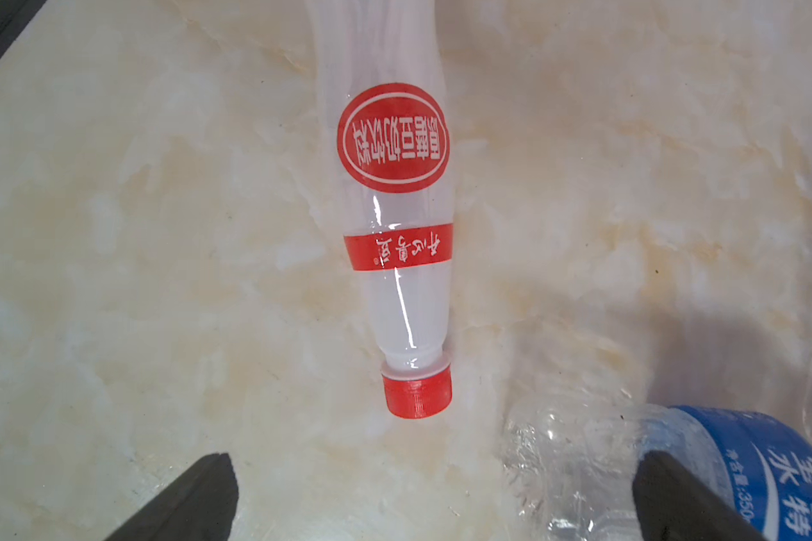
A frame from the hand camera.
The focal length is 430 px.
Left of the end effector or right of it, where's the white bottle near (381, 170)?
Left.
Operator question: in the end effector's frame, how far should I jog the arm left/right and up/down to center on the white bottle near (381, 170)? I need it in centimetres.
Left: 1.6 centimeters and up: 3.7 centimeters.
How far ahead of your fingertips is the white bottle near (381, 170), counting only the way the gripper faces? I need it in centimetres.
About 9.2 centimeters.
